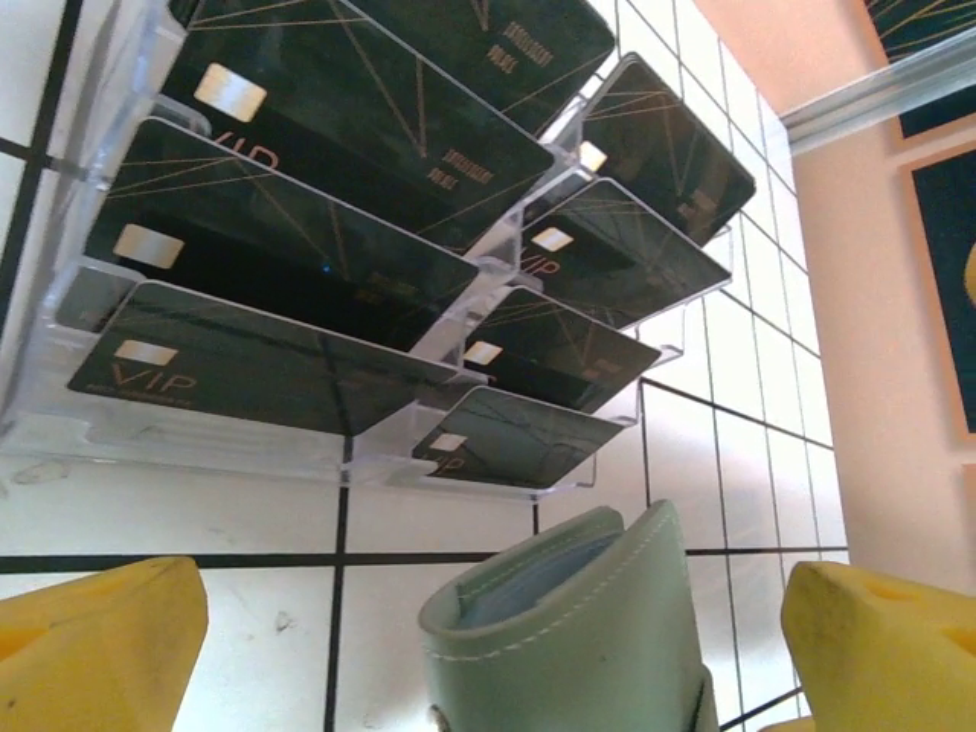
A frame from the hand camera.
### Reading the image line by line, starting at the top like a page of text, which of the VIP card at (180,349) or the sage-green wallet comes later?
The sage-green wallet

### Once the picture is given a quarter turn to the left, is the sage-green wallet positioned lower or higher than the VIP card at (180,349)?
Higher

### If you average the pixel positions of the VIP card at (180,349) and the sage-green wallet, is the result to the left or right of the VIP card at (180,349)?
Right

